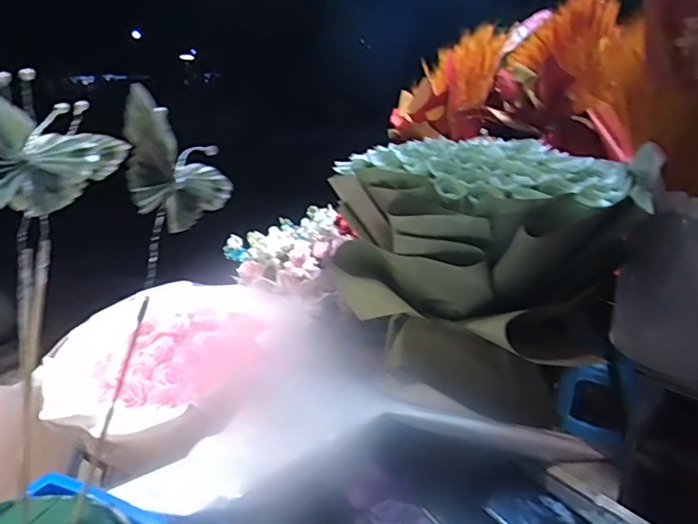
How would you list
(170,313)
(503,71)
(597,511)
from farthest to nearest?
1. (503,71)
2. (170,313)
3. (597,511)

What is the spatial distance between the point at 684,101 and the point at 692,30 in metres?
0.087

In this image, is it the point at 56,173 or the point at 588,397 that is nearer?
the point at 56,173

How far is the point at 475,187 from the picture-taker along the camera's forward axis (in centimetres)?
70.1

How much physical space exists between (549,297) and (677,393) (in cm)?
28.2

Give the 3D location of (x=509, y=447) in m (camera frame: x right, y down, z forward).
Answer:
(0.185, 0.214, 0.617)

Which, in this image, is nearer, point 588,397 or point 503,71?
point 588,397

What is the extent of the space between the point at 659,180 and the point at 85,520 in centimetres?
80.0

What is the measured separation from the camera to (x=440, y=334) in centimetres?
86.8

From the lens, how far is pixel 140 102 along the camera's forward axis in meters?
0.327

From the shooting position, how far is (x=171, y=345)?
3.203 feet

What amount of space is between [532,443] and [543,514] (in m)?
0.090

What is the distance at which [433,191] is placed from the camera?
69.6 centimetres

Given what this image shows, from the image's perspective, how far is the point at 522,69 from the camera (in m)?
1.555

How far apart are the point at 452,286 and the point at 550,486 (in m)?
0.279

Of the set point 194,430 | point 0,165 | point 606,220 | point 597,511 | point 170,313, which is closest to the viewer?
point 0,165

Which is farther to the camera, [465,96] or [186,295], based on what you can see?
[465,96]

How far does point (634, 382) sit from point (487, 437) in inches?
16.60

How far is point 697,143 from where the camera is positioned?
71.9cm

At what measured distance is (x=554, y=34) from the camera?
1501 mm

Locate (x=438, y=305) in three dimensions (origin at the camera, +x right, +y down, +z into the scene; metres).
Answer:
(0.136, 0.066, 0.807)

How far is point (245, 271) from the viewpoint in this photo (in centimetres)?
158.2

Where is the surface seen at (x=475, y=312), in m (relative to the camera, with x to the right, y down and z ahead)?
(0.188, 0.075, 0.794)
